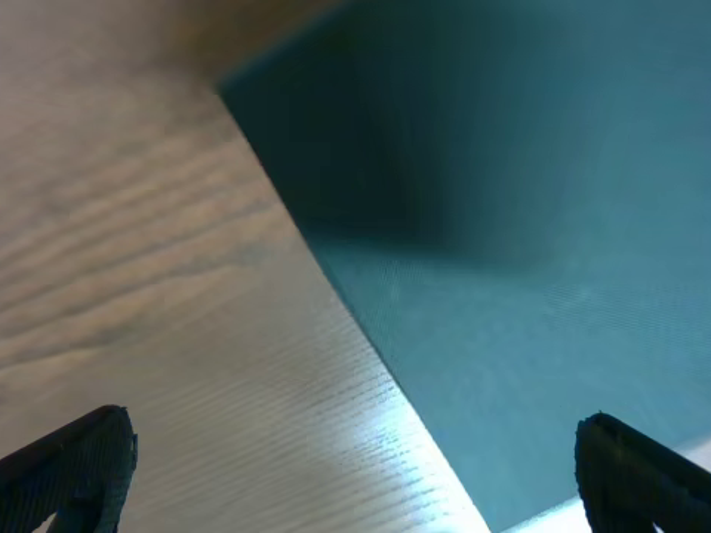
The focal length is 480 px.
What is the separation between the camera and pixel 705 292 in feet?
0.47

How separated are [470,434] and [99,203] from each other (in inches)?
7.78

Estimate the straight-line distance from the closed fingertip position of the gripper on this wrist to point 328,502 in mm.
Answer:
187

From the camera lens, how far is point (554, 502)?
15.7 cm

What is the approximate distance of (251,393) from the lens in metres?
0.25

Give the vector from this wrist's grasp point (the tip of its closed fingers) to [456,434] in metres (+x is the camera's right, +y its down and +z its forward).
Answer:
(0.033, 0.021, 0.060)

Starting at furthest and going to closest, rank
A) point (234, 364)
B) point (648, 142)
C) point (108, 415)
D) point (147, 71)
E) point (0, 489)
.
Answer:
point (234, 364), point (147, 71), point (648, 142), point (108, 415), point (0, 489)

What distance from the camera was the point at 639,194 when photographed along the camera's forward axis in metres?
0.14

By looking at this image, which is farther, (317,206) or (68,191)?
(68,191)

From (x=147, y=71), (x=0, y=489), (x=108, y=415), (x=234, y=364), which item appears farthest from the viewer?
(x=234, y=364)

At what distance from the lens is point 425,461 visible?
250 mm

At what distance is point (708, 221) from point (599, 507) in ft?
0.32

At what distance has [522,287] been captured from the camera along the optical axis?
0.15 m

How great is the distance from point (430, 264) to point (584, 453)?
6.9 centimetres

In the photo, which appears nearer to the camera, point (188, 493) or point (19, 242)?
point (19, 242)

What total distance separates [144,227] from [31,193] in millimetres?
58

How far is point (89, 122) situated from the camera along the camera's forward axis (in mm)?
226

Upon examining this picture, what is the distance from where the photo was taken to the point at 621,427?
0.276ft

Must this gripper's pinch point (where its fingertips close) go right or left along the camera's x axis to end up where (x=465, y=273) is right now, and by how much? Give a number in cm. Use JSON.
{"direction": "right", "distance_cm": 3.4}

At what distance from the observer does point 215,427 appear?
0.826 ft

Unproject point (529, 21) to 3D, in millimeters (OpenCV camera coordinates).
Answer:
(48, -68, 132)

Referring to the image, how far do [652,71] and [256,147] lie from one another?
114 millimetres

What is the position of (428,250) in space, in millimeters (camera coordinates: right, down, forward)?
(22, -5, 145)

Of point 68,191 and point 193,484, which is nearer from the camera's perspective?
point 68,191

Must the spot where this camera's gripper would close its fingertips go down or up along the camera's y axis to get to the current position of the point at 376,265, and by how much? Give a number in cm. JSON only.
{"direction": "up", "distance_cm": 3.4}

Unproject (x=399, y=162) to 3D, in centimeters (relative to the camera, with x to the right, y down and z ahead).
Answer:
(1.3, -3.1, 14.1)
